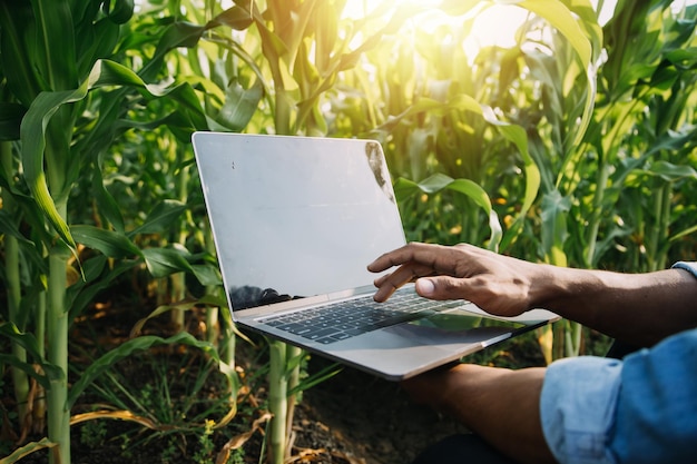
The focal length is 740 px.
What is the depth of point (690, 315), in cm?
71.8
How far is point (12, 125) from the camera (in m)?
0.759
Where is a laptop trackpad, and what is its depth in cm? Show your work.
Location: (458, 327)
Edge pixels: (393, 327), (524, 326)
Apparent span = √((524 - 393)² + (327 - 326)²) = 131 px
Real span ≈ 12.8 cm
Depth = focal length · real span / apparent span = 740 · 12.8 / 131 = 72.3 cm
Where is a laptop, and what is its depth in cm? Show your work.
Location: (326, 256)
Edge pixels: (193, 139), (457, 359)
Apparent span = √((457 - 193)² + (359 - 139)²) = 344 px
Real span ≈ 36.5 cm
Depth = focal length · real span / apparent span = 740 · 36.5 / 344 = 78.5 cm
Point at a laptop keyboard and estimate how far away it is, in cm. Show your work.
Location: (355, 316)
Edge pixels: (264, 323), (460, 303)
Apparent span = √((460 - 264)² + (323 - 303)²) = 197 px
Real span ≈ 19.8 cm
Depth = focal length · real span / apparent span = 740 · 19.8 / 197 = 74.4 cm
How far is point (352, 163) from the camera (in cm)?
89.4
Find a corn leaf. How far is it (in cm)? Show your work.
Location: (131, 349)
Edge pixels: (71, 387), (209, 343)
Apparent span = √((209 - 71)² + (387 - 343)²) = 145 px
Real span ≈ 16.0 cm
Depth = focal length · real span / apparent span = 740 · 16.0 / 145 = 81.7 cm
